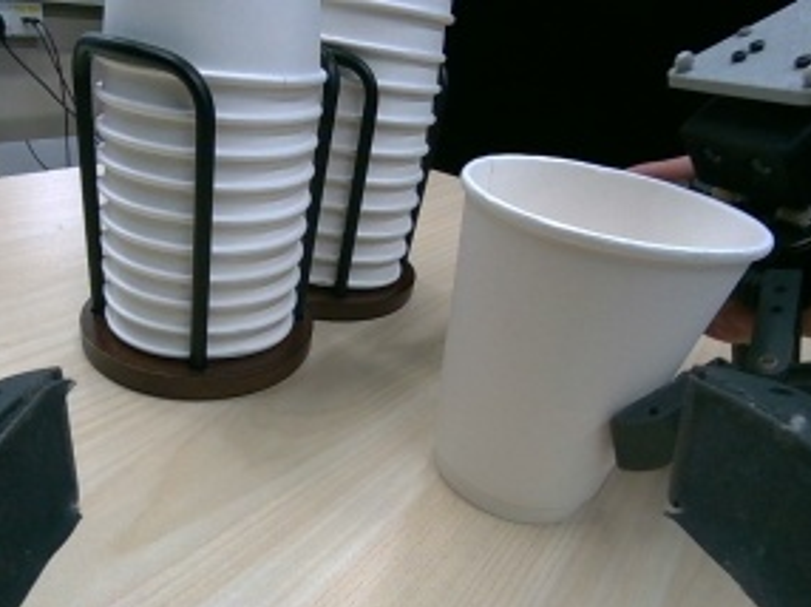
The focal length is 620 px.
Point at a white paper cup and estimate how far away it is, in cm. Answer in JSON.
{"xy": [605, 256], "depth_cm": 15.7}
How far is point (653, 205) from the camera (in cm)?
21.2
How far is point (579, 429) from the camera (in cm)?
19.0
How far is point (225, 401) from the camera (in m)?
0.254
